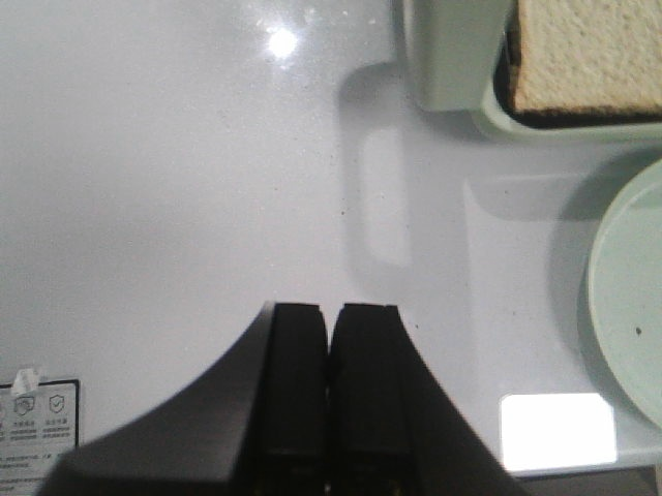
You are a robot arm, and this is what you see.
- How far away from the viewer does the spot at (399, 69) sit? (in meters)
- It's about 0.356 meters away.
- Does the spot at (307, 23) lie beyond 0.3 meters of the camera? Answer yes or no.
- Yes.
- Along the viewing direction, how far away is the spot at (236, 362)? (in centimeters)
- 9.0 centimeters, roughly.
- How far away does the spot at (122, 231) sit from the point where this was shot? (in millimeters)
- It's roughly 338 millimeters from the lens.
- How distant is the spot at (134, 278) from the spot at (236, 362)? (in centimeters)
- I get 26.8 centimeters.
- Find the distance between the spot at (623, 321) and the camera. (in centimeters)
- Looks like 32.3 centimeters.
